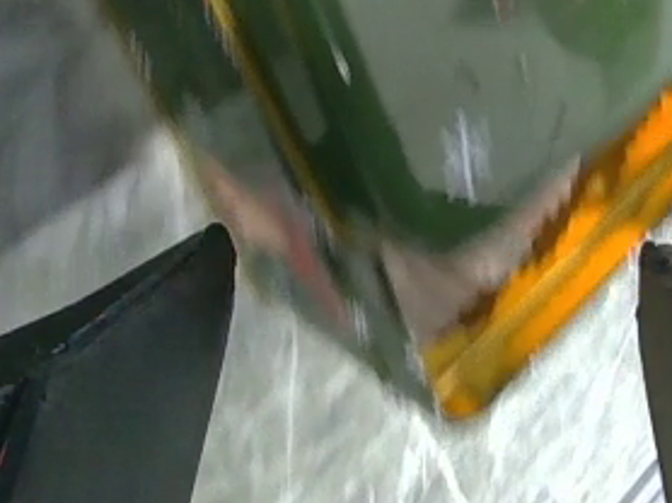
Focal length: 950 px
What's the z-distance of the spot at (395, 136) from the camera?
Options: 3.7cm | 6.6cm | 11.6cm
11.6cm

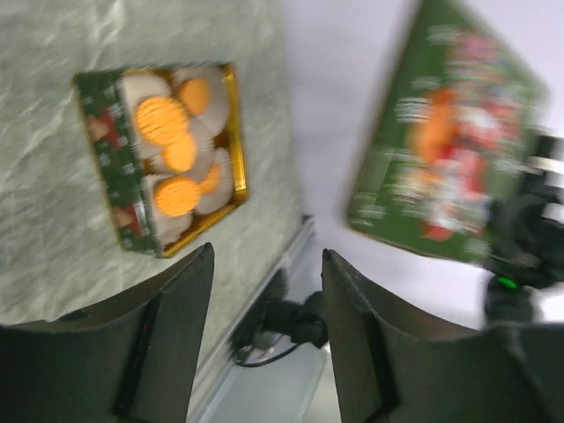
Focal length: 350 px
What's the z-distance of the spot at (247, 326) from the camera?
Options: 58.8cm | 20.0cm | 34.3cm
58.8cm

